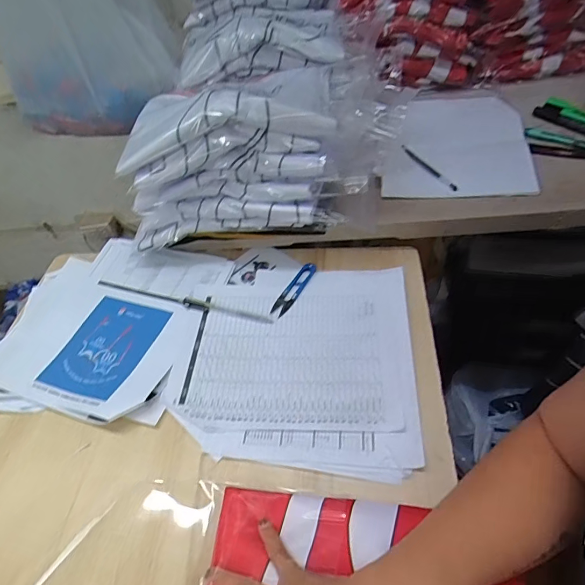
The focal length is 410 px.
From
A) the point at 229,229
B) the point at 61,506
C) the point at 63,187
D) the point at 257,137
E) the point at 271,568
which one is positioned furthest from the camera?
the point at 63,187

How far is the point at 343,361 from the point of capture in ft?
1.673

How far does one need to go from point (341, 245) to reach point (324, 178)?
13.3cm

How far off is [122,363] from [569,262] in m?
0.826

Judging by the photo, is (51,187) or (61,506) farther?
(51,187)

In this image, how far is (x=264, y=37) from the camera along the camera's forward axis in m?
0.603

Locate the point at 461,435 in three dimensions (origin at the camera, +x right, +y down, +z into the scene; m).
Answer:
(0.355, 0.302, 0.861)

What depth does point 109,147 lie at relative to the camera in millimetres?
1299

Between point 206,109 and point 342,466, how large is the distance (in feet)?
1.437

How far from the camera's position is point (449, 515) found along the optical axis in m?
0.329

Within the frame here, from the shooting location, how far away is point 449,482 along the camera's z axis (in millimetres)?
404

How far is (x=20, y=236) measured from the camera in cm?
160.7

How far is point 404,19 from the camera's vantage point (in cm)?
72.9

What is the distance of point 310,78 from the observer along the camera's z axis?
1.972 feet

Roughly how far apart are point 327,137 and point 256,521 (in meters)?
0.440

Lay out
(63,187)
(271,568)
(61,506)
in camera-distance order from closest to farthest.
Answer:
(271,568) → (61,506) → (63,187)

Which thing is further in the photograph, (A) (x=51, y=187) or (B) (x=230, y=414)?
(A) (x=51, y=187)

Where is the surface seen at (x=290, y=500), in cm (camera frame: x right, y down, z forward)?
(-0.2, 20.4, 40.1)

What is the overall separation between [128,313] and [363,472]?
0.386 metres

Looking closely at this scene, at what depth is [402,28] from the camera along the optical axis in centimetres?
74.3

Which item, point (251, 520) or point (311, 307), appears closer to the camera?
point (251, 520)

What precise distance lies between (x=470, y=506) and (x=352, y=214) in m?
0.382

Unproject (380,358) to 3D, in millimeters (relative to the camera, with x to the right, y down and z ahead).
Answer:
(109, 82, 505)
